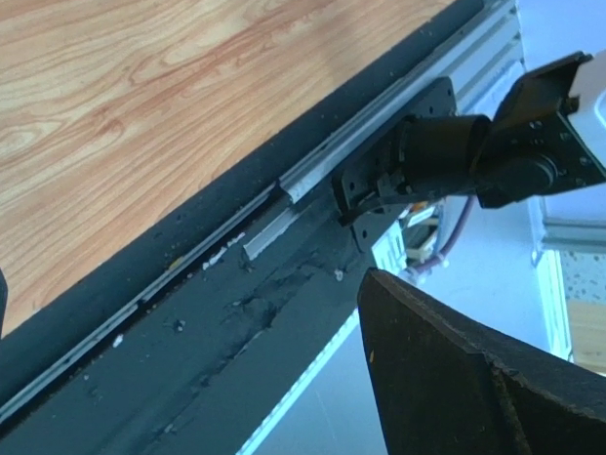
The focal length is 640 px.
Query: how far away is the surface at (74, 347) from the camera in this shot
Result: Depth: 0.305 m.
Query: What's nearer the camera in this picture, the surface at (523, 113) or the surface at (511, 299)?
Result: It's the surface at (523, 113).
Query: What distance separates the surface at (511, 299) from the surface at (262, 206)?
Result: They're about 0.446 m apart.
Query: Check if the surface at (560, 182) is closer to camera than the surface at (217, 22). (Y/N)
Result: N
